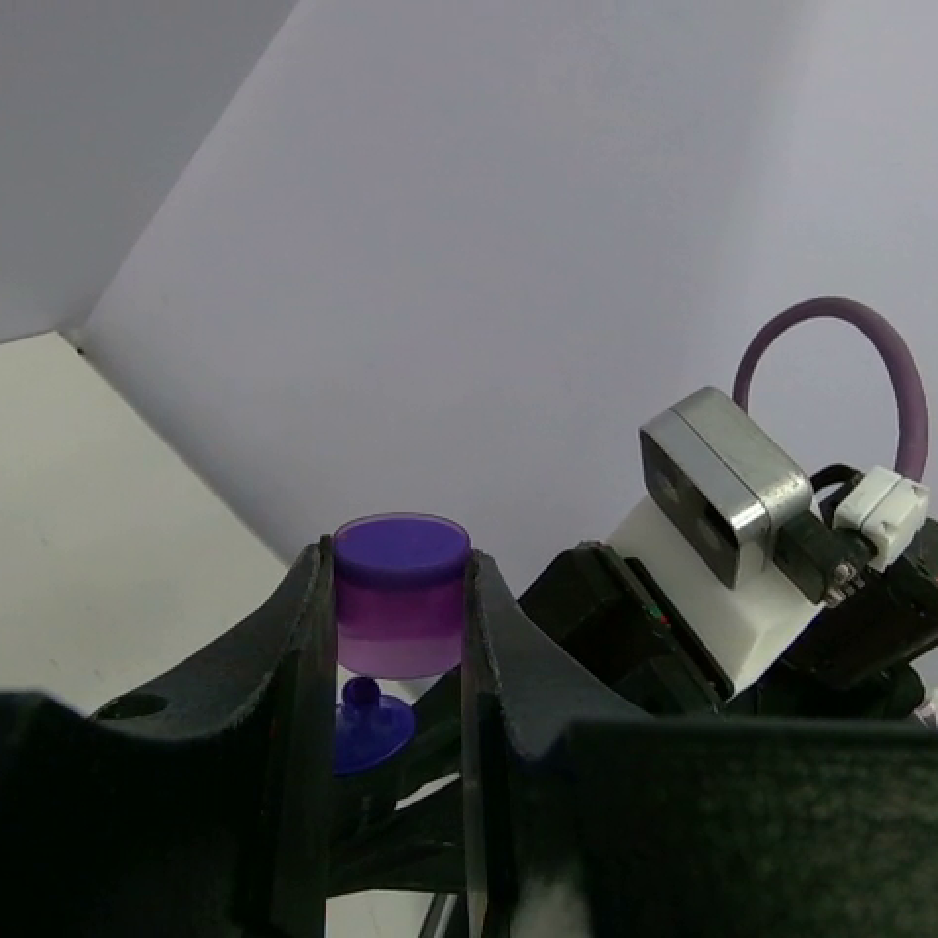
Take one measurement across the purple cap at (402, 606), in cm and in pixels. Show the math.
Physical size ≈ 3.1 cm
Endpoints: (402, 515), (402, 677)
Apparent size = 677 − 515 = 162 px
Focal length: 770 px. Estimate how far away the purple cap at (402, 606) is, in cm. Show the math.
Distance = focal length × physical size ÷ apparent size = 770 × 3.1 ÷ 162 = 14.7 cm
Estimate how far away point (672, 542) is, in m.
0.227
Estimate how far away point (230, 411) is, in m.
0.888
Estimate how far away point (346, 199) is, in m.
0.763
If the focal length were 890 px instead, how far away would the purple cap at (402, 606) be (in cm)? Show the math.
Distance = focal length × physical size ÷ apparent size = 890 × 3.1 ÷ 162 = 17.0 cm
